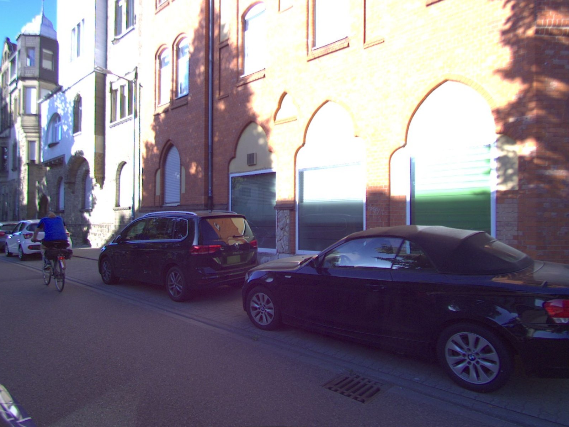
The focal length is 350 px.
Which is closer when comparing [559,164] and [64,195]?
[559,164]

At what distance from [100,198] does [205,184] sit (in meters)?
8.73

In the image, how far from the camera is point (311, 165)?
358 inches

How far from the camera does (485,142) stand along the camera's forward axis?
656 cm

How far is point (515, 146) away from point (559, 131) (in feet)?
2.06

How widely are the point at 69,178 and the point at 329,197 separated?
70.4ft

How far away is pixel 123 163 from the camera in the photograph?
53.0 ft

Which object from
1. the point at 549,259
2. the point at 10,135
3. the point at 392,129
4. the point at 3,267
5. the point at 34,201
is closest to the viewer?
the point at 549,259

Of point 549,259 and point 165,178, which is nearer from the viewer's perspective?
point 549,259

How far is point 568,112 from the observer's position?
6041 mm

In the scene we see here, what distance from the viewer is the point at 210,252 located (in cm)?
631

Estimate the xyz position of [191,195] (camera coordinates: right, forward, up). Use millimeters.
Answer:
(-3146, 11896, 585)

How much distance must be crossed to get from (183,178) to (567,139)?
34.1ft

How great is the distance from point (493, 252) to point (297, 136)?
21.6 ft

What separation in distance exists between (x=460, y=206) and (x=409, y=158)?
66.9 feet

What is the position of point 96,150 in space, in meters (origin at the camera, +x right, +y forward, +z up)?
(-9.10, 17.00, 2.99)

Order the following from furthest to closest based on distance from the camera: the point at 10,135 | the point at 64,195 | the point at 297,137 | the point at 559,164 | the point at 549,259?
the point at 10,135 > the point at 64,195 > the point at 297,137 > the point at 559,164 > the point at 549,259

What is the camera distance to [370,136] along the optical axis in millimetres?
7947

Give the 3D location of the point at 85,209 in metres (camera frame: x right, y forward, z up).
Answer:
(-10.87, 19.11, 0.19)

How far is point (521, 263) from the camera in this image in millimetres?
3253

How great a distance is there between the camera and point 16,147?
1129 inches

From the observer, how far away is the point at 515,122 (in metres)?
6.21
